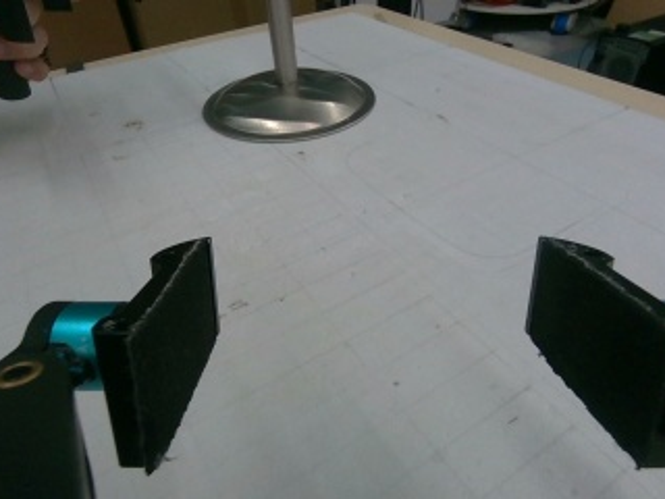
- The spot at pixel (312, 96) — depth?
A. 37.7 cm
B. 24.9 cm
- A. 37.7 cm
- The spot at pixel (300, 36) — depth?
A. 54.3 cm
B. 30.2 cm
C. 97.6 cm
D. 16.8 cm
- A. 54.3 cm
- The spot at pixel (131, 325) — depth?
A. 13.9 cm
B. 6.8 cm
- B. 6.8 cm
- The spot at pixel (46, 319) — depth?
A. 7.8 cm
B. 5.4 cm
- A. 7.8 cm
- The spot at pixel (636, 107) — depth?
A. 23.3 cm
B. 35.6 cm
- B. 35.6 cm
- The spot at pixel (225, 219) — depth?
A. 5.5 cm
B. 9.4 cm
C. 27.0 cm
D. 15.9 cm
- C. 27.0 cm
